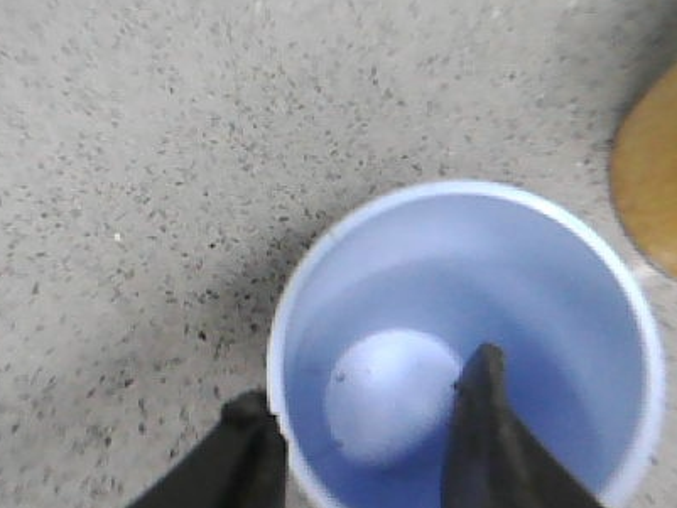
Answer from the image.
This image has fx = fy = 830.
How far from the camera would you say the point at (324, 313) is?
A) 20.6 centimetres
B) 43.6 centimetres
C) 9.8 centimetres
A)
closer one? the point at (338, 252) / the point at (620, 208)
A) the point at (338, 252)
B) the point at (620, 208)
A)
How far is the point at (510, 223) from me, looking through this camera?
A) 35.1 centimetres
B) 70.8 centimetres
C) 17.5 centimetres
D) 142.6 centimetres
C)
The point at (76, 61) to the point at (144, 88), how far?
2.4 centimetres.
Has the point at (144, 88) got more than 18 centimetres of space between it and the camera?
A) No
B) Yes
B)
21 centimetres — is the point at (276, 191) closer than that to the camera?
A) No
B) Yes
A)
